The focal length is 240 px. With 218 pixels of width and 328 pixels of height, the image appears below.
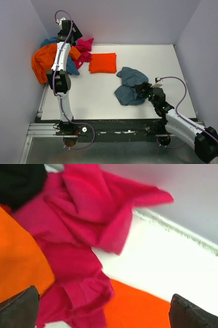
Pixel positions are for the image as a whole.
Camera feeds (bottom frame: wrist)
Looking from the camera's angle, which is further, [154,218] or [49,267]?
[154,218]

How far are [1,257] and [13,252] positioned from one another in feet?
0.04

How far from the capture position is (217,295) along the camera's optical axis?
43.0 cm

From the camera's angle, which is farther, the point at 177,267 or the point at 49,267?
the point at 177,267

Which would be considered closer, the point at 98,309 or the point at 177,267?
the point at 98,309

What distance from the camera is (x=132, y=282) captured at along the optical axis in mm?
383

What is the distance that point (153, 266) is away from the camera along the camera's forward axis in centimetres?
39.9

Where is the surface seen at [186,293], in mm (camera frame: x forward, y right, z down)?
(411, 135, 82)

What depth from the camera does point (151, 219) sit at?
41.3 cm

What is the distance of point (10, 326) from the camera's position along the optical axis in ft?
0.37

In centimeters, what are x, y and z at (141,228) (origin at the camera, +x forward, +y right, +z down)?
(40.4, 5.5, -2.9)

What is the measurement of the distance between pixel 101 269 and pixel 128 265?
0.06 meters

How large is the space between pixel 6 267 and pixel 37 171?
120 millimetres

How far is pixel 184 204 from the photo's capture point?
0.37 metres

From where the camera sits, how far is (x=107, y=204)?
0.31 m

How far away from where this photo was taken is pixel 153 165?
31.3 centimetres

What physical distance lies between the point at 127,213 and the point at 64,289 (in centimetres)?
12.7
